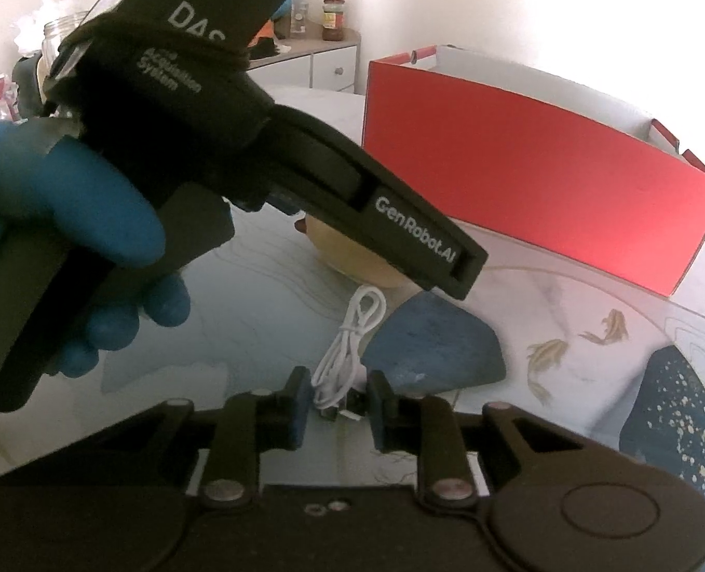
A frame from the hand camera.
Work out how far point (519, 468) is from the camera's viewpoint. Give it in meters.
It's 0.061 meters away.
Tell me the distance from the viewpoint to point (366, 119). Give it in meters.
About 0.264 meters.
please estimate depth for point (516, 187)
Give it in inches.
Estimated at 9.7 inches.
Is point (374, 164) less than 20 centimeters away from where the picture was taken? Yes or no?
yes
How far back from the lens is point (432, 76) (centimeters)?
It's 22.2 centimeters away.
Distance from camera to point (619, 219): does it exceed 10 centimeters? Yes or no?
yes
